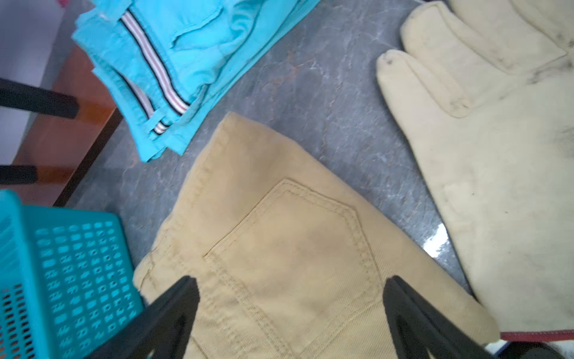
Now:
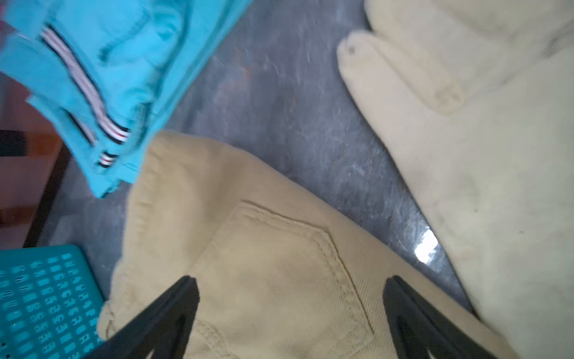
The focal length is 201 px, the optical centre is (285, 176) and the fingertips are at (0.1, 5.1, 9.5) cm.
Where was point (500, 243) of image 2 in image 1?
[489, 220]
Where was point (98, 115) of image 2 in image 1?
[165, 89]
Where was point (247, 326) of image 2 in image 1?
[274, 284]
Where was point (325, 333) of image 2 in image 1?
[342, 293]
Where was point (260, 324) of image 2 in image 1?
[286, 282]
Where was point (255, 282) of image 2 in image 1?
[286, 247]
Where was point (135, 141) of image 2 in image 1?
[191, 115]
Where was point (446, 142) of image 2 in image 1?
[455, 139]
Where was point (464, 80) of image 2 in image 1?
[472, 94]
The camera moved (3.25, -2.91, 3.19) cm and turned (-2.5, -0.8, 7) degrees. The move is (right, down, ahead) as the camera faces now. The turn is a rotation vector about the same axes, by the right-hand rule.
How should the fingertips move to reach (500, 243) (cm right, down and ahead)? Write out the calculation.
Same point in image 1: (489, 220)
Lens distortion: small
Without the rotation = (489, 220) rotated by (2.5, 0.8, -7) degrees = (497, 186)
Shift in y = 186 - 243 = -57 px
Pixels from centre = 186 - 176 = 10 px
Depth = (focal length * move down - pixels from centre * move ahead) / shift = (201 * (-2.91) - 10 * 3.19) / (-57) = (-584.91 - 31.9) / (-57) = -616.81 / (-57) = 10.8 cm
Right of the camera ~ 11.5 cm
Down from the camera ~ 3.3 cm
Offset = (right, down, depth) - fingertips = (11.5, 3.3, 10.8) - (0.1, 5.1, 9.5) = (11.4, -1.8, 1.3) cm
Would closing now pinch that exact spot? no
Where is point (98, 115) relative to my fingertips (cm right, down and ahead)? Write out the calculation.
Same point in image 1: (165, 89)
Lens distortion: small
Without the rotation = (165, 89) rotated by (2.5, 0.8, -7) degrees = (156, 95)
Shift in x = 156 - 98 = 58 px
Pixels from centre = 156 - 285 = -129 px
Depth = (focal length * move right - pixels from centre * move ahead) / shift = (201 * 3.25 - (-129) * 3.19) / 58 = (653.25 - (-411.51)) / 58 = 1064.76 / 58 = 18.4 cm
Right of the camera ~ -17.2 cm
Down from the camera ~ -5.2 cm
Offset = (right, down, depth) - fingertips = (-17.2, -5.2, 18.4) - (0.1, 5.1, 9.5) = (-17.3, -10.3, 8.9) cm
Would closing now pinch that exact spot? no
